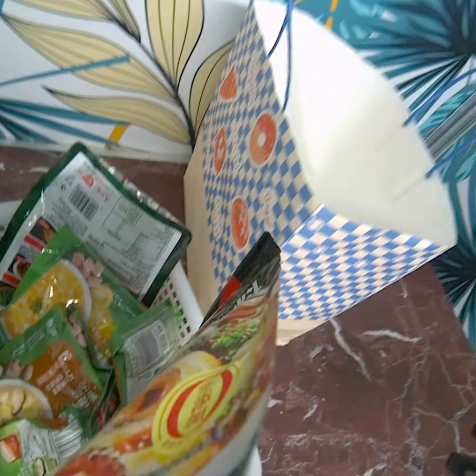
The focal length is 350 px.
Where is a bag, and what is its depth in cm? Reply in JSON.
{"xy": [344, 190], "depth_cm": 51.3}
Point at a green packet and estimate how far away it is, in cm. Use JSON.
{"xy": [147, 337], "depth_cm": 33.4}
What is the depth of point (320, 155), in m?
0.526
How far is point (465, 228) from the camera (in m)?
0.751
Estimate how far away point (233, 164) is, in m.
0.395
